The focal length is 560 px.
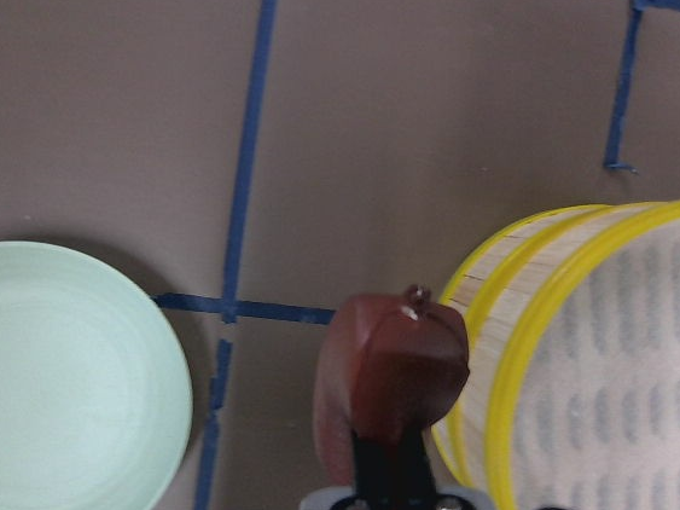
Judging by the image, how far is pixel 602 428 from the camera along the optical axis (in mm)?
294

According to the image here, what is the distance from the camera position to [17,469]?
0.34 metres

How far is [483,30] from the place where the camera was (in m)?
0.37

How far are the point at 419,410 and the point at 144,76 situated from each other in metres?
0.28

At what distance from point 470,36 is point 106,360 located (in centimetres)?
31.0

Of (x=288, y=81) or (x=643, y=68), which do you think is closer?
(x=288, y=81)

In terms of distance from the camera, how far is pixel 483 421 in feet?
0.79

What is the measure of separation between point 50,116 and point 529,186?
0.31 meters

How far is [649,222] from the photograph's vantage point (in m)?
0.24

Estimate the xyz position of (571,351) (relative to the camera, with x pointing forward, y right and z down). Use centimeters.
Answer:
(29.0, 12.1, 5.0)

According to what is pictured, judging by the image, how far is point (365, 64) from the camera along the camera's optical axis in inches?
14.20

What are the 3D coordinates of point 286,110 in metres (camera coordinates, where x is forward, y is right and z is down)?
(0.356, -0.034, -0.091)

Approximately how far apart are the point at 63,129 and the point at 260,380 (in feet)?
0.64

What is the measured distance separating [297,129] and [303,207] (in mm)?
49

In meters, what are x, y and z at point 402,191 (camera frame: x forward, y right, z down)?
(0.367, 0.041, -0.041)

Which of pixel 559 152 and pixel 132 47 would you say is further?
pixel 559 152

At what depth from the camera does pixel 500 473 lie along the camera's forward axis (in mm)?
237

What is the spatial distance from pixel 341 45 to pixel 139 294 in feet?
0.66

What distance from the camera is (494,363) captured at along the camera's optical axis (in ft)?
0.81

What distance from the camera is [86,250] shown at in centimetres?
34.4

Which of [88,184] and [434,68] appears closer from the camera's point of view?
[88,184]
